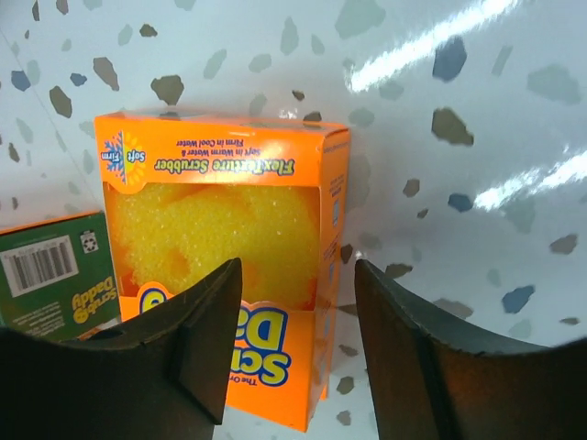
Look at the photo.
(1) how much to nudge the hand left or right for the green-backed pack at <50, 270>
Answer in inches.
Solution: left: 5.2 in
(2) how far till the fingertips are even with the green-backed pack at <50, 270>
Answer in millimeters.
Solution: 20 mm
